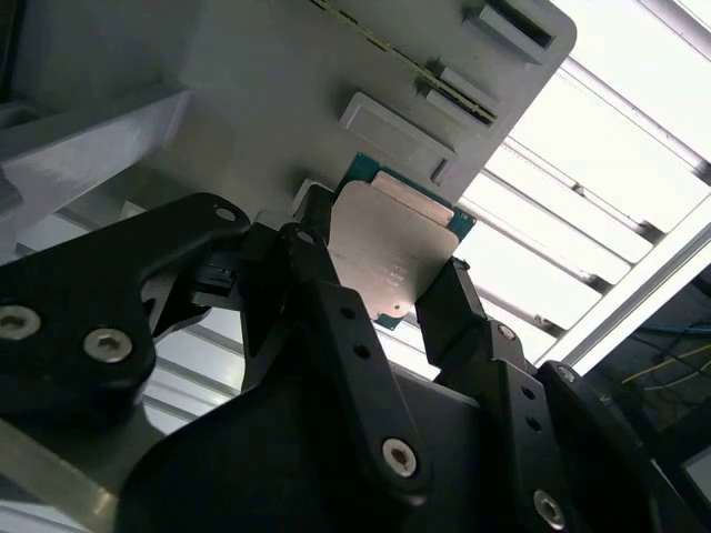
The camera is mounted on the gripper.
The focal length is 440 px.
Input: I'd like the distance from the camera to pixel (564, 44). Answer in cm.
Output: It's about 19.2 cm away.
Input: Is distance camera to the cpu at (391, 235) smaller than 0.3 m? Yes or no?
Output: Yes.
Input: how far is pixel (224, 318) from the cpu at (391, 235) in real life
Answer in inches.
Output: approx 6.8 in
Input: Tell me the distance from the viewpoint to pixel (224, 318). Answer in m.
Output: Around 0.278 m.
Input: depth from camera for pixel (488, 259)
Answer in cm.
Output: Approximately 25.5 cm.
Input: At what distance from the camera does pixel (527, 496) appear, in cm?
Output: It's 6.5 cm away.
